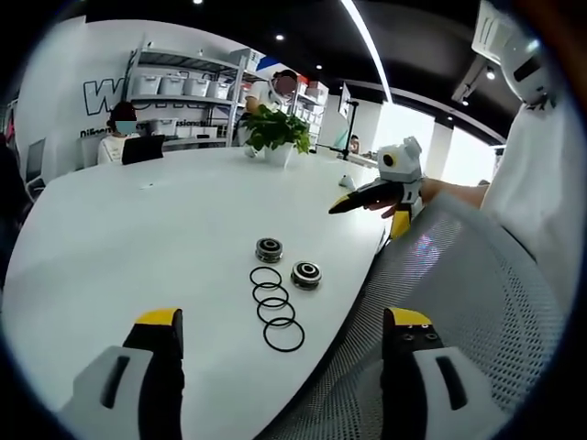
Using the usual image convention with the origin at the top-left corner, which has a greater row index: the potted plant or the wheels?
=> the wheels
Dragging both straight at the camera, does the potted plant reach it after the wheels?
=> yes
